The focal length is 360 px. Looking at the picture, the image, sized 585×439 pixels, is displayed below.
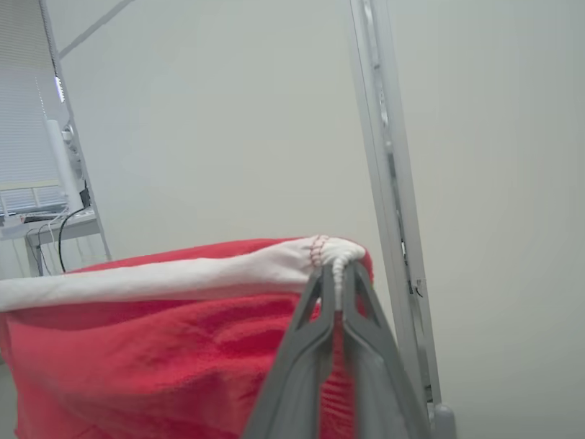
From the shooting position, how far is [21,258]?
2.647 meters

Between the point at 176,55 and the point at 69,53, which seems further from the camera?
the point at 69,53

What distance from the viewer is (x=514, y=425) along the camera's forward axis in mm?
563

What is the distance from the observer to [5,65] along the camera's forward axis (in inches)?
106.56

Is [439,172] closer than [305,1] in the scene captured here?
Yes

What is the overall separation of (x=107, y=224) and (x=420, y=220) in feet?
3.244

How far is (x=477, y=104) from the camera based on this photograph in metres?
0.531

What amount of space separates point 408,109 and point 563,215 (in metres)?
0.293

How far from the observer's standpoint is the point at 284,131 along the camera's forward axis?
2.436 ft

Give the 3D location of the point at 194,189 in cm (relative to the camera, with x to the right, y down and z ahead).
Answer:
(-23.9, -7.3, 92.6)

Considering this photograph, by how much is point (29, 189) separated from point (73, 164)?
1.588 m

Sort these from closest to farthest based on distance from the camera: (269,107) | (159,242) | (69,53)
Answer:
(269,107)
(159,242)
(69,53)

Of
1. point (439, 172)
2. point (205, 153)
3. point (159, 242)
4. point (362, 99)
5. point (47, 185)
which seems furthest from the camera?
point (47, 185)

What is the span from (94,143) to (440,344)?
111.2 cm

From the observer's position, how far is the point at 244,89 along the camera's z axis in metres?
0.785

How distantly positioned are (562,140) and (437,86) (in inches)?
7.95

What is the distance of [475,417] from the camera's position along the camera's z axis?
0.602 metres

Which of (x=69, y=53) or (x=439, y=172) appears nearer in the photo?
(x=439, y=172)

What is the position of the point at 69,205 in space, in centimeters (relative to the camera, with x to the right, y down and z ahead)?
(-85.8, -4.9, 148.3)

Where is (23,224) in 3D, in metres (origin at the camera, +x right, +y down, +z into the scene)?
(-1.171, 0.026, 1.680)

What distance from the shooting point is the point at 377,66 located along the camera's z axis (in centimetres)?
62.0

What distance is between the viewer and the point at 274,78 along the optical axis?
73.7 cm

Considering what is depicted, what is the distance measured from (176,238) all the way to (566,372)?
917 mm
